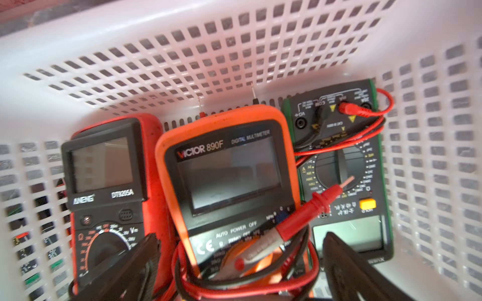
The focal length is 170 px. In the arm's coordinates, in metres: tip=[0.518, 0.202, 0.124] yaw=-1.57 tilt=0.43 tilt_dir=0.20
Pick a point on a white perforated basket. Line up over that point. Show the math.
White perforated basket: at (128, 57)
Going straight down, the gripper lands at: (240, 235)
Gap right in the image: about -0.078 m
Gap up in the image: about 0.106 m
Image right, in the arm's axes = (cos(yaw), sin(yaw)) = (cos(-1.57), sin(-1.57)) = (0.001, -1.000)
Image up, in the arm's axes = (-sin(yaw), cos(yaw)) = (1.000, 0.001)
Move = gap right * image right + gap up * image up = -0.078 * (0.001, -1.000) + 0.106 * (1.000, 0.001) = (0.106, 0.078) m
New position = tip + move = (0.518, 0.202) + (0.106, 0.078) = (0.624, 0.280) m
Distance to move = sqrt(0.106^2 + 0.078^2) = 0.132 m
Lined up already (within 0.02 m)? 0.132 >= 0.02, so no
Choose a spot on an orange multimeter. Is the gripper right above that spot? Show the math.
Orange multimeter: at (226, 167)
Going straight down, the gripper lands at: (240, 235)
Gap right in the image: about -0.009 m
Gap up in the image: about 0.039 m
Image right, in the arm's axes = (cos(yaw), sin(yaw)) = (cos(-1.57), sin(-1.57)) = (0.001, -1.000)
Image up, in the arm's axes = (-sin(yaw), cos(yaw)) = (1.000, 0.001)
Move = gap right * image right + gap up * image up = -0.009 * (0.001, -1.000) + 0.039 * (1.000, 0.001) = (0.039, 0.009) m
New position = tip + move = (0.518, 0.202) + (0.039, 0.009) = (0.557, 0.211) m
Distance to move = sqrt(0.039^2 + 0.009^2) = 0.040 m
Lined up (within 0.02 m)? 0.040 >= 0.02, so no
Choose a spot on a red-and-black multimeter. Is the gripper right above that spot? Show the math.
Red-and-black multimeter: at (118, 207)
Going straight down, the gripper lands at: (240, 235)
Gap right in the image: about -0.095 m
Gap up in the image: about 0.005 m
Image right, in the arm's axes = (cos(yaw), sin(yaw)) = (cos(-1.57), sin(-1.57)) = (0.001, -1.000)
Image up, in the arm's axes = (-sin(yaw), cos(yaw)) = (1.000, 0.001)
Move = gap right * image right + gap up * image up = -0.095 * (0.001, -1.000) + 0.005 * (1.000, 0.001) = (0.005, 0.095) m
New position = tip + move = (0.518, 0.202) + (0.005, 0.095) = (0.523, 0.297) m
Distance to move = sqrt(0.005^2 + 0.095^2) = 0.095 m
Lined up (within 0.02 m)? 0.095 >= 0.02, so no
